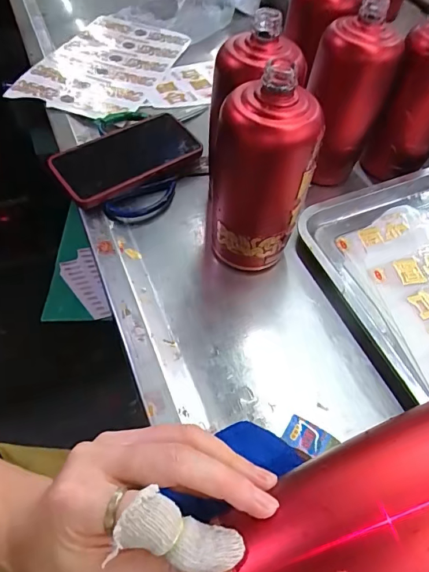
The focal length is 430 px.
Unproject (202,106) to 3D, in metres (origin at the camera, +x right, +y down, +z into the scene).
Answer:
(-0.017, -0.263, 0.623)

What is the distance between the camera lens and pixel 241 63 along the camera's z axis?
1.243 ft

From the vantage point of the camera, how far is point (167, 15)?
32.03 inches

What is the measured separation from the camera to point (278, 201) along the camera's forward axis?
0.362 m

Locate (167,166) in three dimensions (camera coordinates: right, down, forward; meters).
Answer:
(-0.055, -0.139, 0.496)

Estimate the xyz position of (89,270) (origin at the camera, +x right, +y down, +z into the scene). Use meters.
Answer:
(-0.217, -0.028, 0.739)

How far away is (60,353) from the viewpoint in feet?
4.115

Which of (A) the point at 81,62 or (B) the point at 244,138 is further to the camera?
(A) the point at 81,62

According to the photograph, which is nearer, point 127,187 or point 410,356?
point 410,356

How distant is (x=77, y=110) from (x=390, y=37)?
39.7cm

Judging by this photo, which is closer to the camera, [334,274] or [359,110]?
[334,274]

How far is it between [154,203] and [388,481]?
368mm

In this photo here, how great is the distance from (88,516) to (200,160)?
42.2 cm

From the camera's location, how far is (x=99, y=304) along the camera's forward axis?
71.4 cm

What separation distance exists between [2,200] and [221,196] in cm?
85.6

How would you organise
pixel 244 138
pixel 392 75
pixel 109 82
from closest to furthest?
pixel 244 138, pixel 392 75, pixel 109 82

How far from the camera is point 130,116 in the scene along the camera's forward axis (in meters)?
0.570

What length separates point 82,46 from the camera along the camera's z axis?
699mm

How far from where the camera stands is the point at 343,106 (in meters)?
0.463

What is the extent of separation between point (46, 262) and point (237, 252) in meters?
0.964

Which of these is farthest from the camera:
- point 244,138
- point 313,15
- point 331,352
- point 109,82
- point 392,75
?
point 109,82

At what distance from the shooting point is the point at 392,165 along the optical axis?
549 mm

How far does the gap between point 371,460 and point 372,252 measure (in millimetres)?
281
